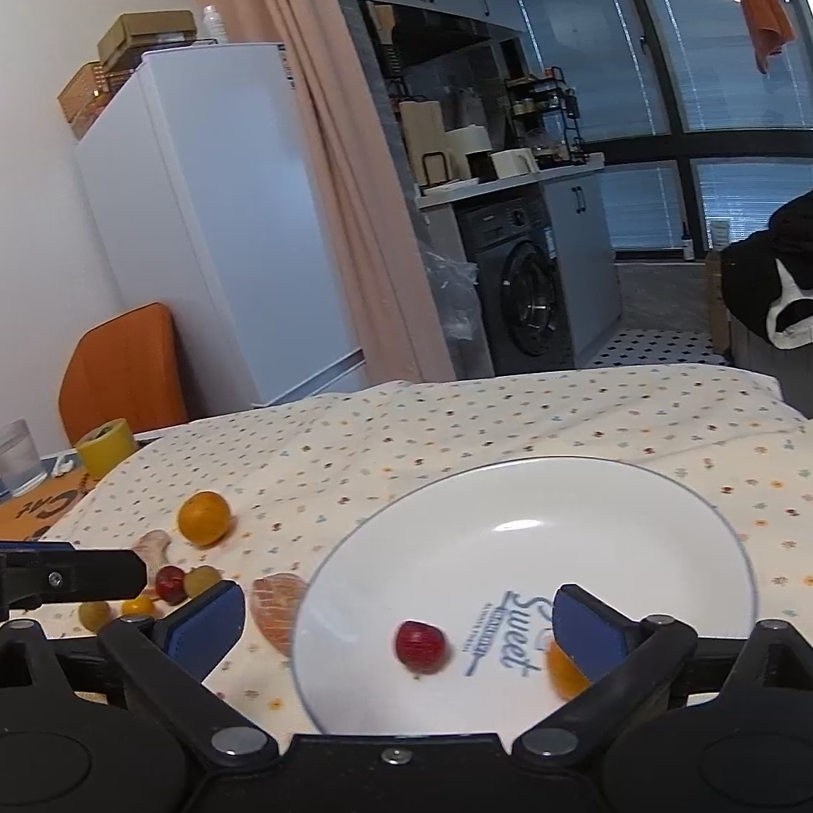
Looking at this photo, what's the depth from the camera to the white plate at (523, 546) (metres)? 0.285 m
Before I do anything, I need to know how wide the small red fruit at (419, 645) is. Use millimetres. 25 mm
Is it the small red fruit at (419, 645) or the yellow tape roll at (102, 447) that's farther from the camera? the yellow tape roll
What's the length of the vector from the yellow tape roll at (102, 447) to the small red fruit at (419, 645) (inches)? 21.5 in
